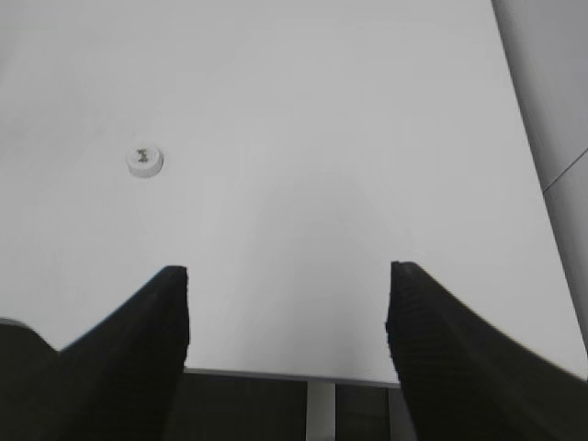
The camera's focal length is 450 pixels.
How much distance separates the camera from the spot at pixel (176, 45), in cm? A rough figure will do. 47 cm
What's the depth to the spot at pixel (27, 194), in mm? 367 mm
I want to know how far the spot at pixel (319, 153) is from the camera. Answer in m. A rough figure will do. 0.42 m
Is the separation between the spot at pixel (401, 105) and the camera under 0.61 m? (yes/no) yes
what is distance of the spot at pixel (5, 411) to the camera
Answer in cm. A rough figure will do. 6 cm
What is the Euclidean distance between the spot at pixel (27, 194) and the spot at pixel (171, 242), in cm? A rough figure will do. 12 cm
